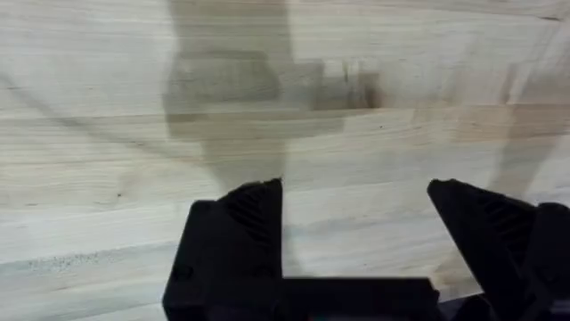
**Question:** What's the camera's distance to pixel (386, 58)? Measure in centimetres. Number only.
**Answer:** 30.1

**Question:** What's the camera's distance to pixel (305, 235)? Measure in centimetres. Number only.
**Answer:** 38.8

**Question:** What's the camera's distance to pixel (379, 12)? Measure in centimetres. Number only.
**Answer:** 27.8

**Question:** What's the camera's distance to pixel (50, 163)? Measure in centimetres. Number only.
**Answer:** 26.4

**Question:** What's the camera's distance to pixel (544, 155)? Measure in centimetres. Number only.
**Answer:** 43.9

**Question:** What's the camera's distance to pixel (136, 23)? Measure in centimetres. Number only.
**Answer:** 23.3

